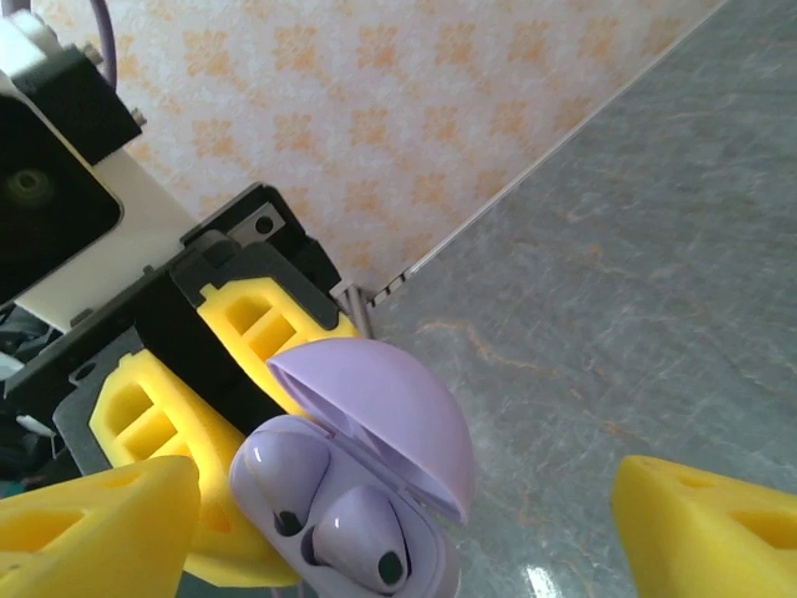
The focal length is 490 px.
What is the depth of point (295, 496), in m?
0.083
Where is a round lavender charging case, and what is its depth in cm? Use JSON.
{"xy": [389, 422], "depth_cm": 7.4}
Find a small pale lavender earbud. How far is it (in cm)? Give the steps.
Location: (358, 538)
Opposite edges: (324, 515), (406, 554)
Size in the image = √((406 − 324)² + (554 − 515)²) = 91 px
Physical size ≈ 1.4 cm
Distance = focal length × physical size / size in the image = 490 × 1.4 / 91 = 7.5 cm
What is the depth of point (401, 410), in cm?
7.5
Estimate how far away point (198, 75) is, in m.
0.538
